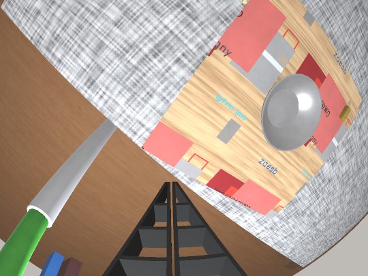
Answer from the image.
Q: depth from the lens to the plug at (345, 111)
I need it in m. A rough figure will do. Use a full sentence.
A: The plug at (345, 111) has a depth from the camera of 0.31m.
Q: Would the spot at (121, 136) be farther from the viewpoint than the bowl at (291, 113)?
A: Yes
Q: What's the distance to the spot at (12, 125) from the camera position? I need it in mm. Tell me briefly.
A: The spot at (12, 125) is at a depth of 1120mm.
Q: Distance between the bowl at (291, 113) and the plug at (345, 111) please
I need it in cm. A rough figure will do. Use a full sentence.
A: The distance from the bowl at (291, 113) to the plug at (345, 111) is 18cm.
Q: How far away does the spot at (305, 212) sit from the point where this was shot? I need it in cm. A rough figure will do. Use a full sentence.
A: In camera coordinates, the spot at (305, 212) has a depth of 46cm.
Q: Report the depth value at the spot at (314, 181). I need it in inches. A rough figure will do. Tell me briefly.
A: The spot at (314, 181) sits 16in from the camera.
